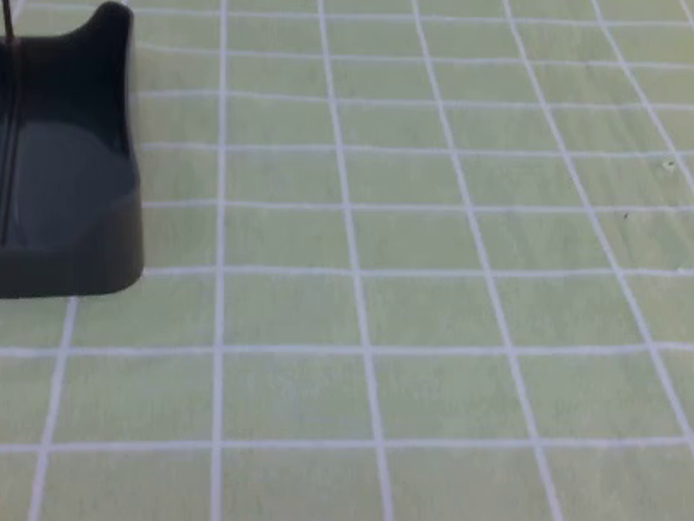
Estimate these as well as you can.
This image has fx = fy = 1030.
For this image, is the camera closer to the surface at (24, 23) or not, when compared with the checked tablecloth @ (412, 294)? No
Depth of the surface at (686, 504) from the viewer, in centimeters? 31.0 centimeters or so.
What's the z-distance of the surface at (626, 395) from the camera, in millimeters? Estimated at 342 millimeters.
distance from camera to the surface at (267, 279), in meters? Roughly 0.369 meters from the viewpoint.
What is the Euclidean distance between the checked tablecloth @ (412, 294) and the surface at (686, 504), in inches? It comes to 4.6 inches.
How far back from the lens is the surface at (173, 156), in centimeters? 42.1 centimeters or so.
